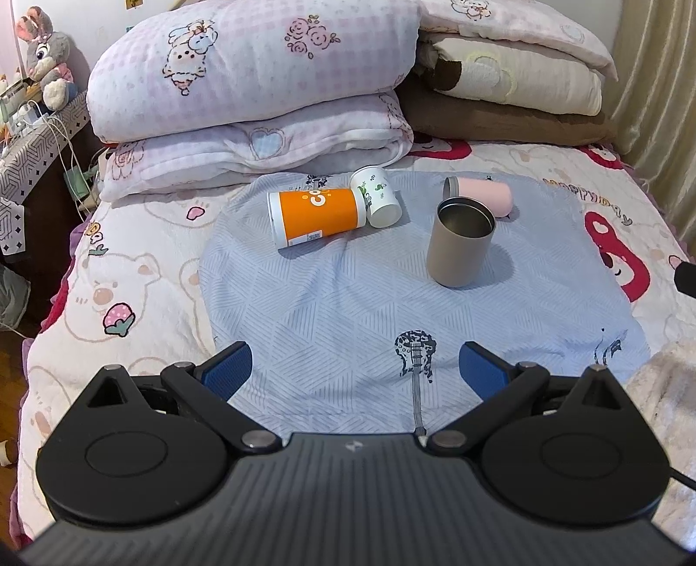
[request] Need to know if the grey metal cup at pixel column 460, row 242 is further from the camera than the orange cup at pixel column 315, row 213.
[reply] No.
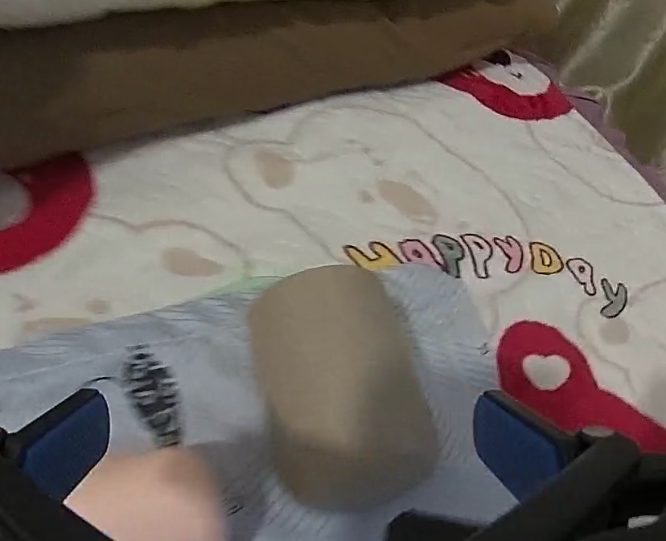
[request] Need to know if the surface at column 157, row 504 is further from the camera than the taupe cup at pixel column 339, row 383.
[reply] No.
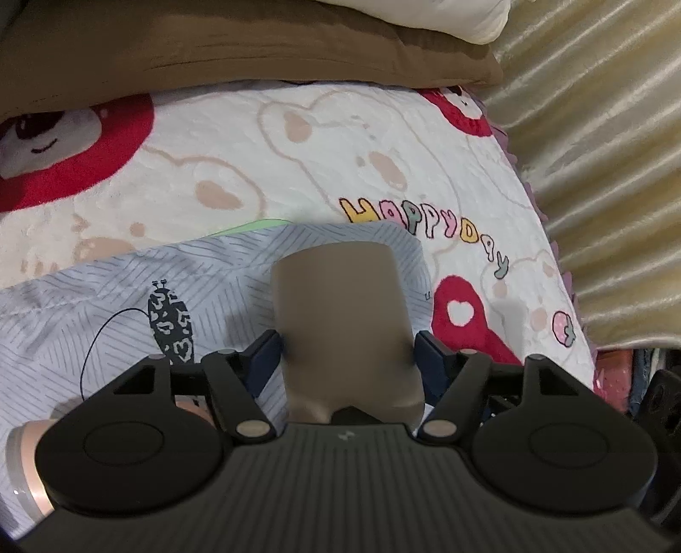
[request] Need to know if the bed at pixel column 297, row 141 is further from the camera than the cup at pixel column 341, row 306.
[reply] Yes.
